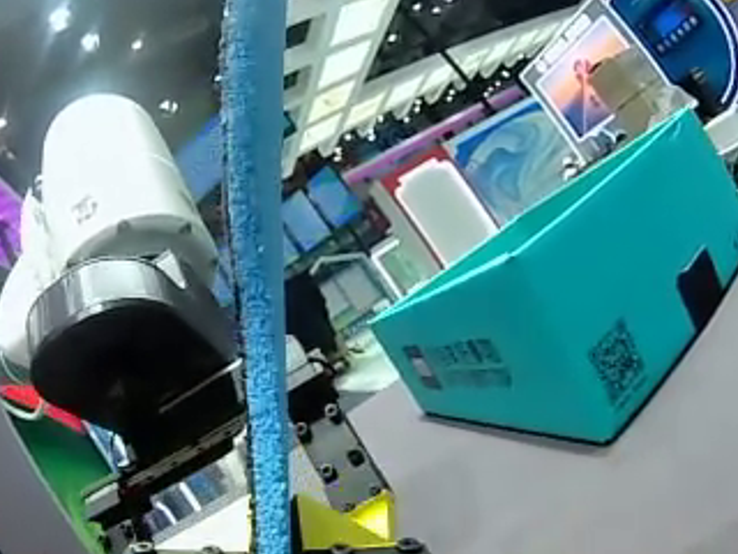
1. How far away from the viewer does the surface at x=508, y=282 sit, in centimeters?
~29.9 cm
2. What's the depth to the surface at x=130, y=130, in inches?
~11.6 in
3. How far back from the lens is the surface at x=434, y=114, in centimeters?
~863.2 cm
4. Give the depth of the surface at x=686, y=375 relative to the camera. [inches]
~11.3 in
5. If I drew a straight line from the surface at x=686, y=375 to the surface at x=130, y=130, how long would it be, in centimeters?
~41.8 cm
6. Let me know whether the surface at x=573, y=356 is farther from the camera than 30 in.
no
